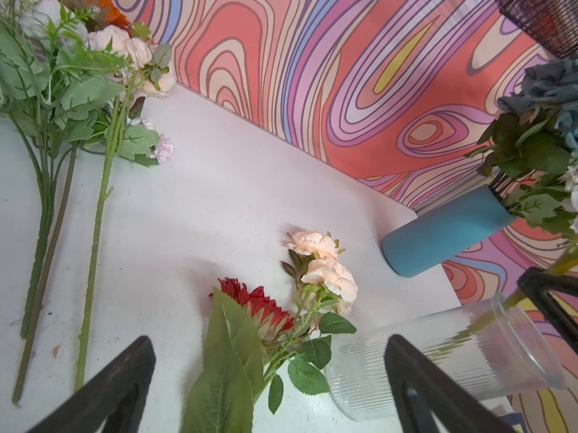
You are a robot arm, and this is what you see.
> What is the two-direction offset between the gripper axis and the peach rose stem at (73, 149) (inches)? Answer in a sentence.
Move the gripper 7.9 inches to the left and 1.2 inches up.
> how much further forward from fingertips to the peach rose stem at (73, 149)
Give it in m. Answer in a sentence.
The axial distance from the jaws to the peach rose stem at (73, 149) is 0.194 metres.
